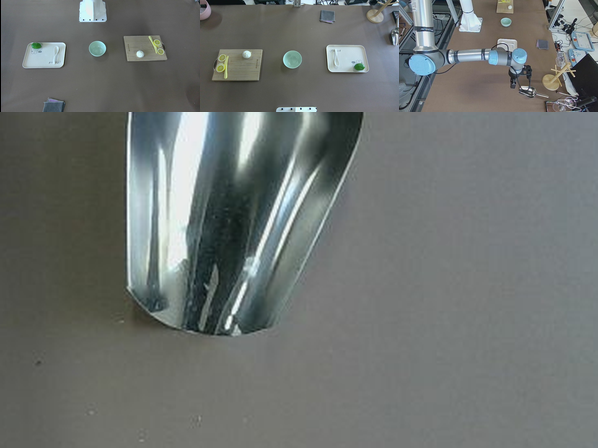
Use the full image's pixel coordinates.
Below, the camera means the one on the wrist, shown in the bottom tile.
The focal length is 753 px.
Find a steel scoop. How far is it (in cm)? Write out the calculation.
Position in the image: (243, 156)
Edges: (127, 142), (355, 150)
Apparent size = √((355 − 127)² + (150 − 142)²) = 228 px
Actual size ≈ 9.5 cm
Distance from the camera = focal length × actual size / apparent size = 753 × 9.5 / 228 = 31.4 cm
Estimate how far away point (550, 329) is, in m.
0.356
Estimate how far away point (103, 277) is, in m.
0.348
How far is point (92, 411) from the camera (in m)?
0.350
